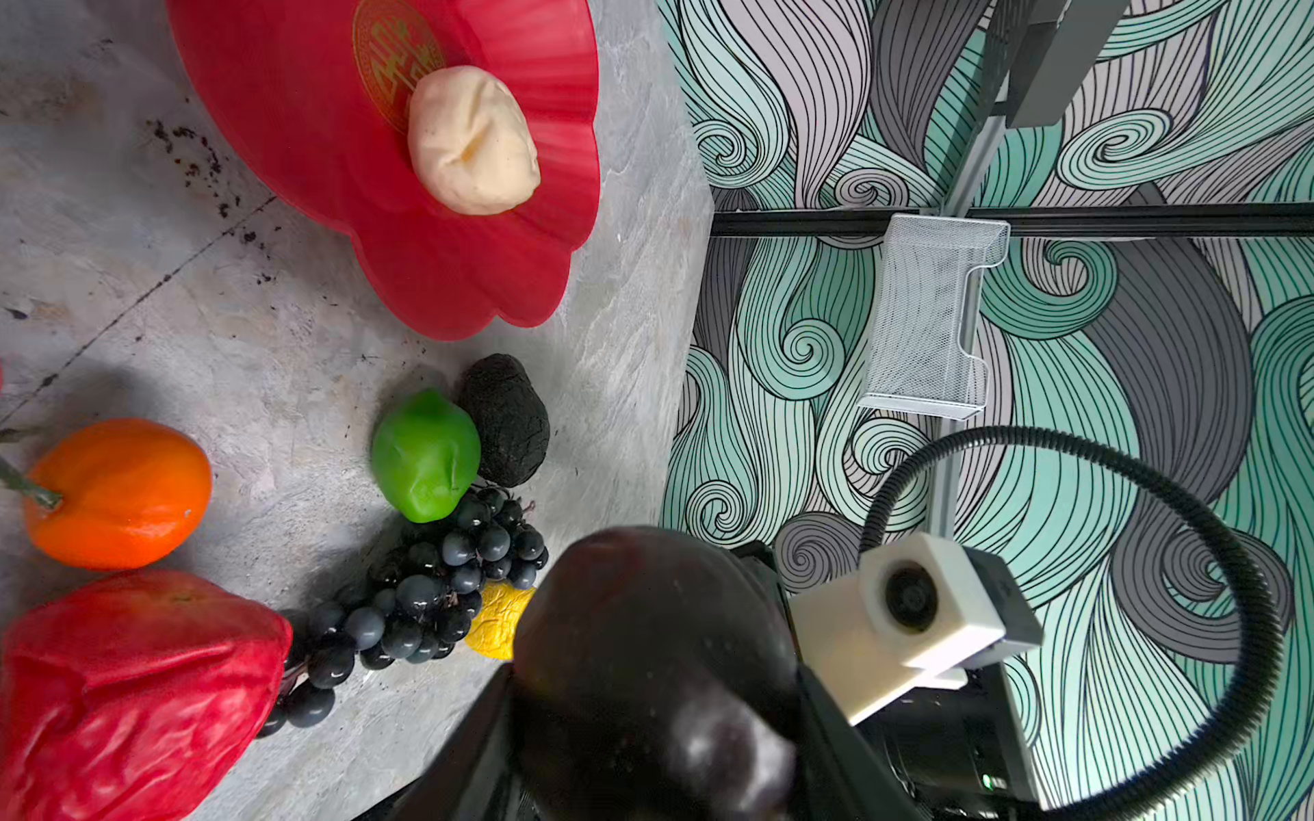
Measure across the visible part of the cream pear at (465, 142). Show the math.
Physical size ≈ 5.9 cm
Opposite edges: (411, 161), (526, 122)
Size in the image = sqrt((526 - 411)^2 + (161 - 122)^2) = 121 px
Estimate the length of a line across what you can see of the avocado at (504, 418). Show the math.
Physical size ≈ 7.9 cm
Opposite edges: (486, 357), (524, 481)
Size in the image = sqrt((524 - 486)^2 + (481 - 357)^2) = 130 px
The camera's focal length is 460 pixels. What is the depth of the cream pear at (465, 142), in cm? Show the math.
Distance = focal length * physical size / size in the image = 460 * 5.9 / 121 = 22.4 cm
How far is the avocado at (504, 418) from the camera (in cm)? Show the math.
Distance = focal length * physical size / size in the image = 460 * 7.9 / 130 = 28.0 cm
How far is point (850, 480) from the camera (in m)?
0.736
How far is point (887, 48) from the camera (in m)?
0.541
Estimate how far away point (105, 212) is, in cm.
15.1
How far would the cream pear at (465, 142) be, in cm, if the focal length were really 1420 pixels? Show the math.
Distance = focal length * physical size / size in the image = 1420 * 5.9 / 121 = 69.2 cm
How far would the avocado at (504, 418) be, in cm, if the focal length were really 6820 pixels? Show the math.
Distance = focal length * physical size / size in the image = 6820 * 7.9 / 130 = 414.4 cm
